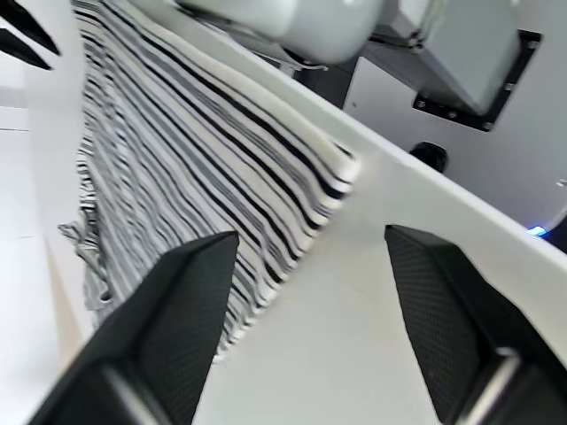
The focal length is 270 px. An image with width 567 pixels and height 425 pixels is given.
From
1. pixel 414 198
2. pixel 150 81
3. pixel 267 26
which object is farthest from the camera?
pixel 150 81

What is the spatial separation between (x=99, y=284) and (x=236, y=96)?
0.37 meters

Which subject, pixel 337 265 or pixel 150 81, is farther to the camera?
pixel 150 81

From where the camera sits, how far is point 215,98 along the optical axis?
0.504ft

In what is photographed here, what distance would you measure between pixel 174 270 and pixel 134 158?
22.8cm

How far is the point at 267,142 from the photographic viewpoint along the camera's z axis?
0.14 meters

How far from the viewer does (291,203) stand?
0.436ft

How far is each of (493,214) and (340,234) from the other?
56 millimetres

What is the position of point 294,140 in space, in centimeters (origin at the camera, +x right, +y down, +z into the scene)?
(0.0, -4.0, 12.4)

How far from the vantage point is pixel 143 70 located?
0.20 m

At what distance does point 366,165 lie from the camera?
4.33 inches

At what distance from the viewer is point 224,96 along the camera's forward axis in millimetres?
148

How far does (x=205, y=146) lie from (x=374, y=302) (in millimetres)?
134

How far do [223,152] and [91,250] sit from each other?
32.6 cm

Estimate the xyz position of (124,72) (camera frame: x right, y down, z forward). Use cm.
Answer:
(-14.4, -13.1, 22.6)

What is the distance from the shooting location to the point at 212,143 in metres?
0.16

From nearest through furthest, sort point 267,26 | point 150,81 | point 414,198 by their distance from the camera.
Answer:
point 414,198, point 267,26, point 150,81

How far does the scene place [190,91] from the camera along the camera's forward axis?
0.549 feet

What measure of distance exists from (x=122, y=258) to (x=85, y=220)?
0.12 metres

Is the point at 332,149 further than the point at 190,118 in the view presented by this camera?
No

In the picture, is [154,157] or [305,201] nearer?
[305,201]

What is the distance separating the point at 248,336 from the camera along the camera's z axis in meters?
0.18

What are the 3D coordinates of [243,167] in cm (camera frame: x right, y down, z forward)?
(-2.9, -3.3, 15.0)
